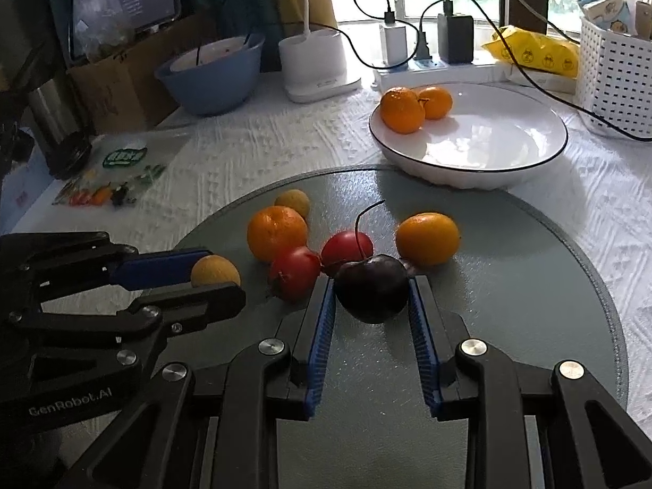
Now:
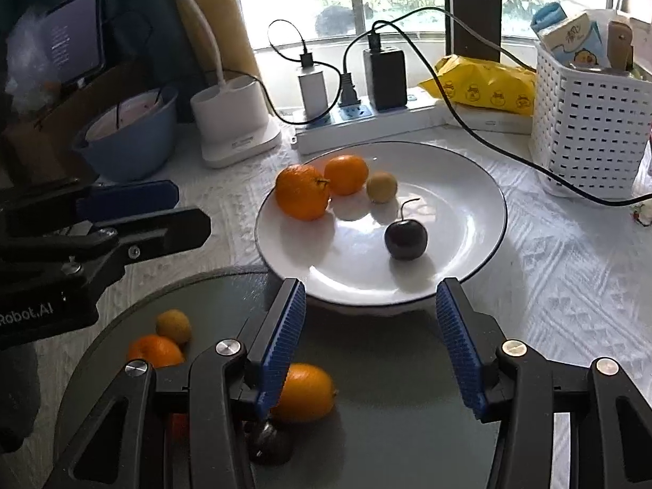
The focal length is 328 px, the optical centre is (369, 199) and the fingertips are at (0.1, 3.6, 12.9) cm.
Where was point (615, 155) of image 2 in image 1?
[643, 104]
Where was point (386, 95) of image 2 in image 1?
[456, 52]
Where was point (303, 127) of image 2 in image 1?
[386, 71]
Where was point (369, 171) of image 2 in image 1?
[453, 102]
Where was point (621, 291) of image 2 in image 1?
out of view
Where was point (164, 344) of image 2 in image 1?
[289, 212]
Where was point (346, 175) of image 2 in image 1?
[436, 101]
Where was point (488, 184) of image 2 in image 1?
[549, 113]
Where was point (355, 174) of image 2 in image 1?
[443, 102]
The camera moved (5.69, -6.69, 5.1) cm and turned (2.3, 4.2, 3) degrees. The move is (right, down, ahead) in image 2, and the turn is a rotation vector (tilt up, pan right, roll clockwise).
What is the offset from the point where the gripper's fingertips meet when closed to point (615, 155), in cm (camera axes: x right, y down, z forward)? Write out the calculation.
In image 1: (643, 104)
Lens distortion: too large to triangulate
Depth ≈ 21.3 cm
Right of the camera ≈ 20.2 cm
Down from the camera ≈ -3.7 cm
From the fingertips = (right, down, depth) - fingertips = (20.2, -3.7, 21.3) - (0.1, 3.6, 12.9) = (20.1, -7.3, 8.4) cm
Between the fingers? no
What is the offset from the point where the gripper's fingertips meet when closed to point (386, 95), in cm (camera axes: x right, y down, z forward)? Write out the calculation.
In image 1: (456, 52)
Lens distortion: too large to triangulate
Depth ≈ 34.8 cm
Right of the camera ≈ 1.8 cm
Down from the camera ≈ -11.4 cm
From the fingertips = (right, down, depth) - fingertips = (1.8, -11.4, 34.8) - (0.1, 3.6, 12.9) = (1.7, -15.0, 21.9) cm
Between the fingers? no
